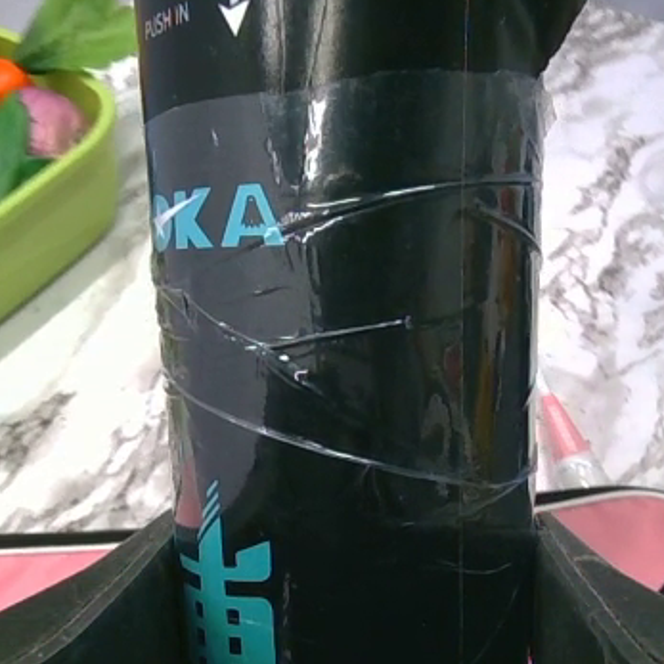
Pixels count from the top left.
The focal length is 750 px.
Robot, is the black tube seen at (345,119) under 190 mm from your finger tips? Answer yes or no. yes
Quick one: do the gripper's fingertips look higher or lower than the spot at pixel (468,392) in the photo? lower
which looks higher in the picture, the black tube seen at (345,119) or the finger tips the black tube seen at (345,119)
